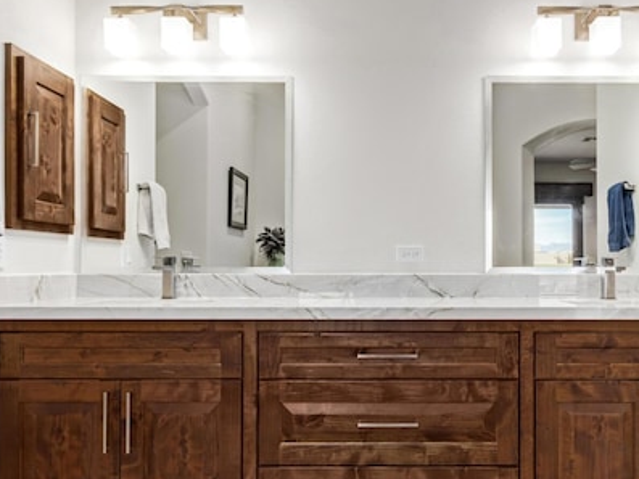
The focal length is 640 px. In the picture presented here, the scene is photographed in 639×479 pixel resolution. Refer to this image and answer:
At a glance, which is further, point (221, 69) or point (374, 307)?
point (221, 69)

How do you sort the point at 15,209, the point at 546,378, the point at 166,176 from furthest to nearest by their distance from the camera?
1. the point at 166,176
2. the point at 15,209
3. the point at 546,378

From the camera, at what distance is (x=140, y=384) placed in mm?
1988

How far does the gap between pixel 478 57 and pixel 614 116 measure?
1.97 ft

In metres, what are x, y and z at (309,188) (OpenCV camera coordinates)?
(-0.03, -0.20, 2.61)

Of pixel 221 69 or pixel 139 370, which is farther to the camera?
pixel 221 69

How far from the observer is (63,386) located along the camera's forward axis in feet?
6.60

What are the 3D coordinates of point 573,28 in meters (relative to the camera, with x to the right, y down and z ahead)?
(1.03, -0.86, 2.52)

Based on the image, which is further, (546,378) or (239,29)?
(239,29)

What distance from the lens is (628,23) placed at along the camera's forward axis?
8.23ft

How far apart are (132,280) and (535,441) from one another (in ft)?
5.47

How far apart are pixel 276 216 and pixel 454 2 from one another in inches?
44.5

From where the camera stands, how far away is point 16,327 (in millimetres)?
2046

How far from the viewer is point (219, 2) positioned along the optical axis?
8.78 ft

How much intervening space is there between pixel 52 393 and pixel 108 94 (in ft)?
4.16

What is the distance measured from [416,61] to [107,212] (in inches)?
54.6

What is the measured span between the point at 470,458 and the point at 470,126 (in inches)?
52.2

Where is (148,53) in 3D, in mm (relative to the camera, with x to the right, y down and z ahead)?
(-687, -754, 2720)

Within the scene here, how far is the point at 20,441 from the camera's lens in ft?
6.60

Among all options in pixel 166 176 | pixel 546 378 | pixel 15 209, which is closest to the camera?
pixel 546 378

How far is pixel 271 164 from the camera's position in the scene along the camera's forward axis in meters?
2.62

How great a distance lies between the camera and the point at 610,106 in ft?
8.19

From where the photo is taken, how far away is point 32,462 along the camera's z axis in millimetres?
2005
